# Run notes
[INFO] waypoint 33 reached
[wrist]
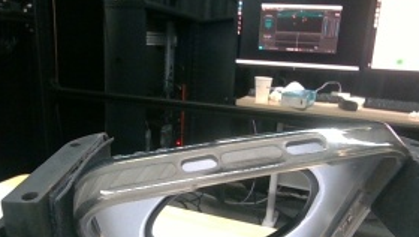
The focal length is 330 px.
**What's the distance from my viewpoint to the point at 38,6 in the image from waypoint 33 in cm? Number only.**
145

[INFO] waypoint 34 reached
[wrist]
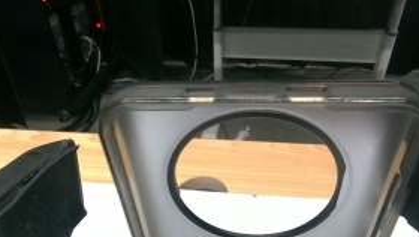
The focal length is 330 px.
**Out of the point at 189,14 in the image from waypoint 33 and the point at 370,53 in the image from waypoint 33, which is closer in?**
point at 370,53 in the image from waypoint 33

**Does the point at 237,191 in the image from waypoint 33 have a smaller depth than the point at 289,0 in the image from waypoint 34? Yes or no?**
no

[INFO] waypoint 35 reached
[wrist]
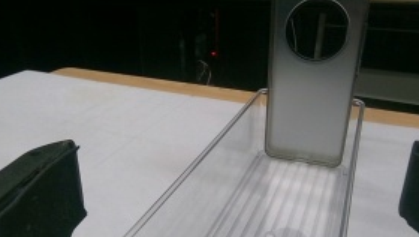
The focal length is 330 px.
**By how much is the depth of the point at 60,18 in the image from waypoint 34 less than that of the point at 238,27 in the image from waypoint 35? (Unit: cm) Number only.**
29

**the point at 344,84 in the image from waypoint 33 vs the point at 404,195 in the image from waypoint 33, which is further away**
point at 344,84 in the image from waypoint 33

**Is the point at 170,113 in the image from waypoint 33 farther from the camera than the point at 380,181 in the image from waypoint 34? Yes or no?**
yes

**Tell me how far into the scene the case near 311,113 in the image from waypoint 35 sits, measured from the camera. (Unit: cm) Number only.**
32

